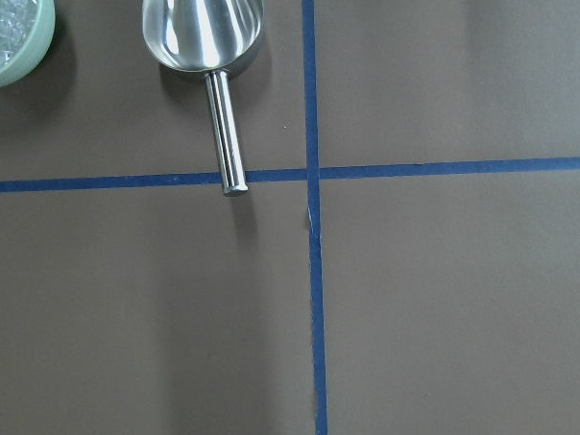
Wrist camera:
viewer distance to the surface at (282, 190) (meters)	0.378
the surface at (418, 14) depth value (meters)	0.374
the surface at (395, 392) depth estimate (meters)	0.371
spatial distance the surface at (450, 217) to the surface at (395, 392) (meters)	0.153
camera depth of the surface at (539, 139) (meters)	0.367
